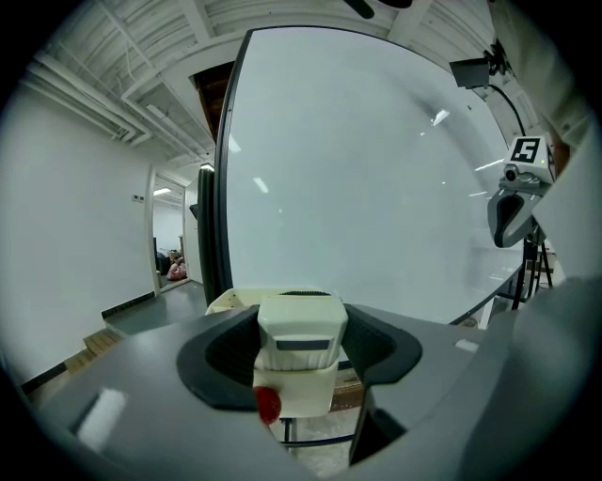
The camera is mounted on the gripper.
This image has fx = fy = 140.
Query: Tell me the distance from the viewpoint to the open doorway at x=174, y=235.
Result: 3124mm
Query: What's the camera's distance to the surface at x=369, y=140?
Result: 185mm
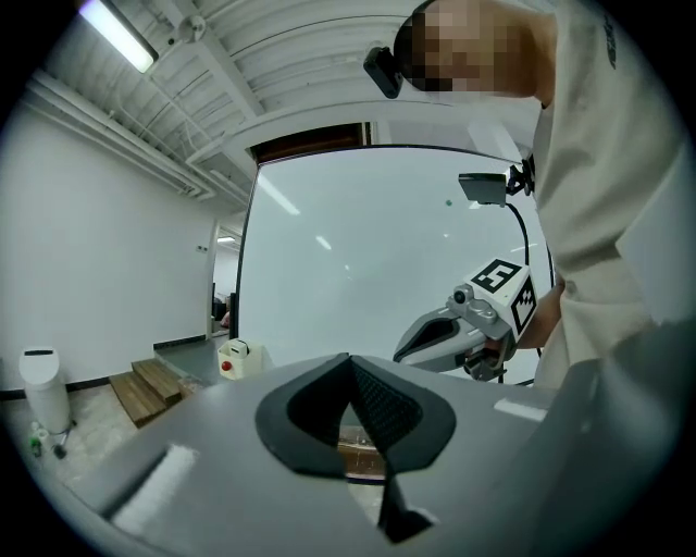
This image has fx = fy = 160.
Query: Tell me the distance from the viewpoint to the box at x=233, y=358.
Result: 414mm
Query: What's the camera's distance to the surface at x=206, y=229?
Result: 2171mm
